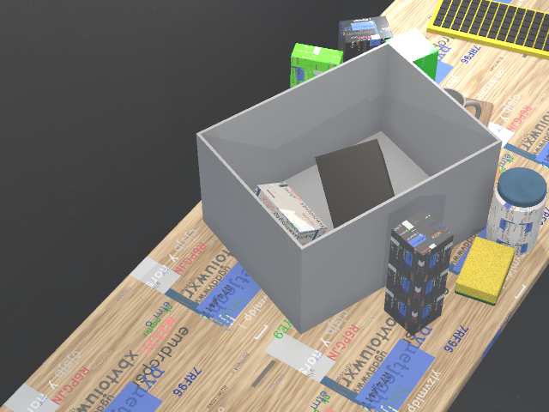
> For point (129,239) and the sponge near (485,270), whose distance to the camera is larger?
point (129,239)
> Please report the distance between the lens and the jar near (517,209). Use m. Number only.
2.02
> Estimate how far from the lens point (473,18) is. Use m. Number only.
2.51
